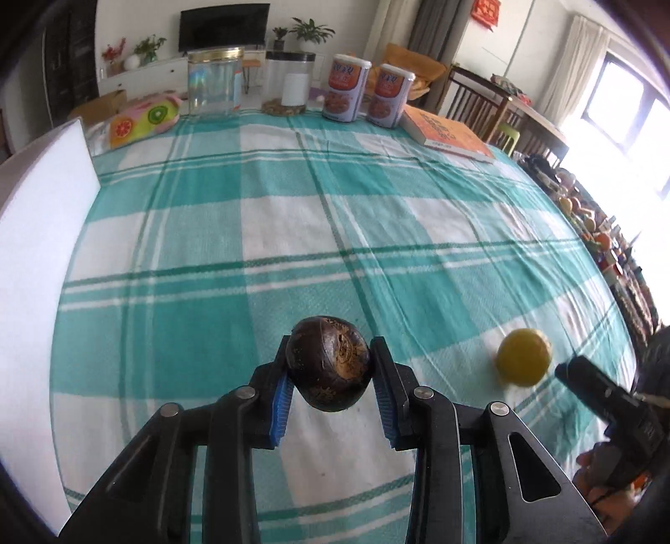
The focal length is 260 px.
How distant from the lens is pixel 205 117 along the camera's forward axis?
32.4 cm

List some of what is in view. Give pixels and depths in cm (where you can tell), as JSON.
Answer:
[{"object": "fruit-print packet", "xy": [143, 121], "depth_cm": 25.6}, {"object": "dark brown round fruit", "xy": [330, 363], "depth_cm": 8.9}, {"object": "orange book", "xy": [446, 133], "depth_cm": 41.8}, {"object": "cluttered shelf", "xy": [603, 234]}, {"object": "white panel", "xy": [37, 234]}, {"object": "teal checked tablecloth", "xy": [293, 217], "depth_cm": 22.6}]

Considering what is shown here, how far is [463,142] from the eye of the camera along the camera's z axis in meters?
0.419

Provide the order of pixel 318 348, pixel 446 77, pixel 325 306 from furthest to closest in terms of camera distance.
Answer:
1. pixel 446 77
2. pixel 325 306
3. pixel 318 348

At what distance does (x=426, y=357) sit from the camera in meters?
0.172

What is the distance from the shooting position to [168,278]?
0.168 meters

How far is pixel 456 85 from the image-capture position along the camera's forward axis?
1586mm

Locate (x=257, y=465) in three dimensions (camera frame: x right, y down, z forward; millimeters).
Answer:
(-42, 106, 113)

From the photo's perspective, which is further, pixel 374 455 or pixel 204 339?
pixel 204 339

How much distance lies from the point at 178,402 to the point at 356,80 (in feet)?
1.499

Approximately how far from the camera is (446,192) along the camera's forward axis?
0.317 metres

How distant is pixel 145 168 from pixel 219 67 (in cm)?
18.8

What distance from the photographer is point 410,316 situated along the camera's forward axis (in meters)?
0.190

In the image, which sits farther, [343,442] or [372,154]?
[372,154]

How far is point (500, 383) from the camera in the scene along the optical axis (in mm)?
168

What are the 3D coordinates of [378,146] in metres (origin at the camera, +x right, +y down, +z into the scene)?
(0.071, -0.200, 0.356)

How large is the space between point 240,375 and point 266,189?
7.04 inches

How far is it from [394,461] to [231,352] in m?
0.123
